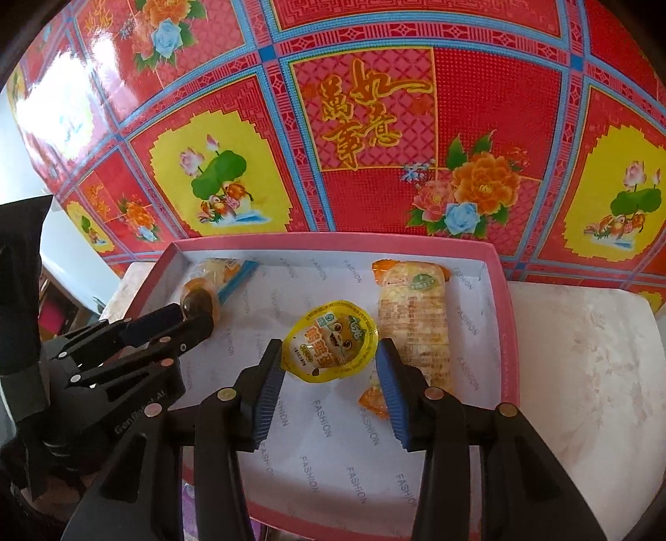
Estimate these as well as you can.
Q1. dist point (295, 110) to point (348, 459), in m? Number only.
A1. 0.184

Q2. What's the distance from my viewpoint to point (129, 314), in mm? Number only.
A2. 175

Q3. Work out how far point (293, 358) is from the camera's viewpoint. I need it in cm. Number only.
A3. 11.2

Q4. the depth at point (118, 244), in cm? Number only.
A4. 25.8

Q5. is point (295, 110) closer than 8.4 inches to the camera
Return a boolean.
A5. True

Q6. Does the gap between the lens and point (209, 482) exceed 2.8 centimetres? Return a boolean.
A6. True

